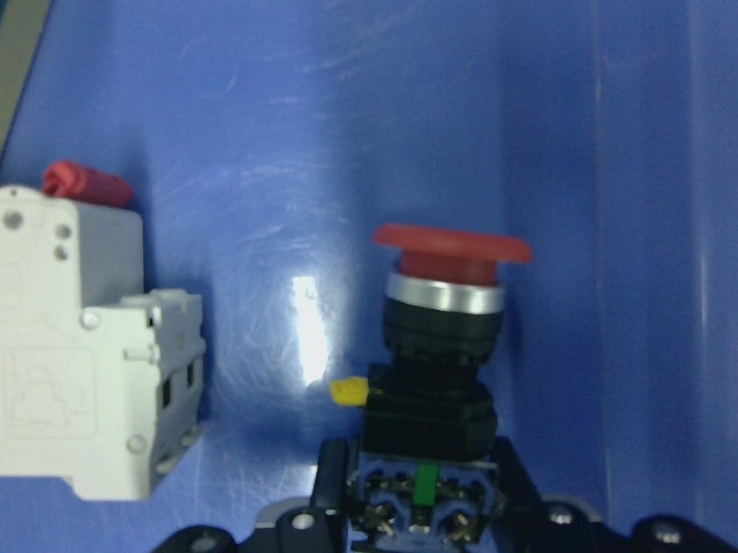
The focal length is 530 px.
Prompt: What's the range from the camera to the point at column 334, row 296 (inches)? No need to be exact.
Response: 6

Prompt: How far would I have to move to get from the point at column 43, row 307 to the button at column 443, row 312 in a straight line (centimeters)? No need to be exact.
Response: 9

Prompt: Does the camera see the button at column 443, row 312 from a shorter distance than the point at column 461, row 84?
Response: Yes.

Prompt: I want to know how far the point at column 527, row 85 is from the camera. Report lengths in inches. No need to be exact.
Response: 6

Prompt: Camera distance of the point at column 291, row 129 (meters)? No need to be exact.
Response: 0.15

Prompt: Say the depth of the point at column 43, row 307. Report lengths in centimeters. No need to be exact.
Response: 12

